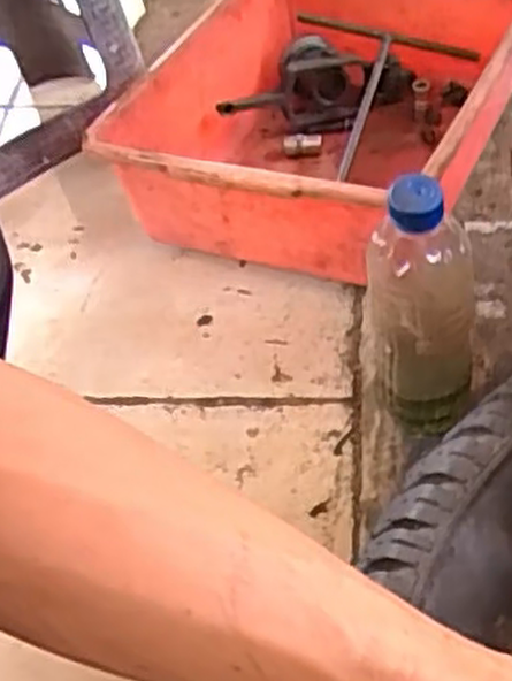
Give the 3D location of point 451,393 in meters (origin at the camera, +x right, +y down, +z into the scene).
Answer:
(0.140, 0.038, 0.614)

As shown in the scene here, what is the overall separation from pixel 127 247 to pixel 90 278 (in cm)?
4.6

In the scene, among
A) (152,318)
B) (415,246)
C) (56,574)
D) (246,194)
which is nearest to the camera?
(56,574)

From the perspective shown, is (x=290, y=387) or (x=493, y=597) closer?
(x=493, y=597)

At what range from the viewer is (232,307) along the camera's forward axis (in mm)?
798

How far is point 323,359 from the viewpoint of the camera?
742mm

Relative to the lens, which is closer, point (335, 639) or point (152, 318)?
point (335, 639)

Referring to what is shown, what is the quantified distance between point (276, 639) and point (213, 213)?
519 millimetres

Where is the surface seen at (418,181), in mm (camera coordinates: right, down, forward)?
(93, -91, 494)

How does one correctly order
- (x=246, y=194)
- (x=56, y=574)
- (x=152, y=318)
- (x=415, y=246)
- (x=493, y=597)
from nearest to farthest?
1. (x=56, y=574)
2. (x=493, y=597)
3. (x=415, y=246)
4. (x=246, y=194)
5. (x=152, y=318)

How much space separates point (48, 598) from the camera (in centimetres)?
26.9

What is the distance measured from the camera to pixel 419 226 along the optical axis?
49.4 centimetres

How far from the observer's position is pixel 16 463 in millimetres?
264

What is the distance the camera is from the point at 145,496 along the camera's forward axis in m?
0.271

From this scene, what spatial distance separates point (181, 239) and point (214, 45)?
0.699 ft

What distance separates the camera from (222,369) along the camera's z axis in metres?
0.751

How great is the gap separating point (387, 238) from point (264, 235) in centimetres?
23.2

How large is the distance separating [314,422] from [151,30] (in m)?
0.663

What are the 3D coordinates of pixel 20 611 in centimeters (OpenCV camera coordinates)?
(-7.0, 8.2, 27.5)

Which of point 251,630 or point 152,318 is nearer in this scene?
point 251,630

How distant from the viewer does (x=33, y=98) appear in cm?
105.4

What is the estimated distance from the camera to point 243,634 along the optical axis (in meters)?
0.270

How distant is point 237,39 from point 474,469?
600 mm
